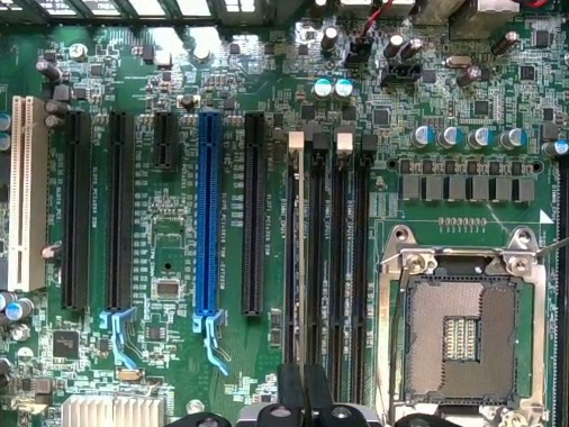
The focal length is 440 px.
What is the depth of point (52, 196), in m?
0.205
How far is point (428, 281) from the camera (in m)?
0.201
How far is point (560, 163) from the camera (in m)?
0.200
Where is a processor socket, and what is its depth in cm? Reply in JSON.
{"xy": [464, 336], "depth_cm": 20.1}
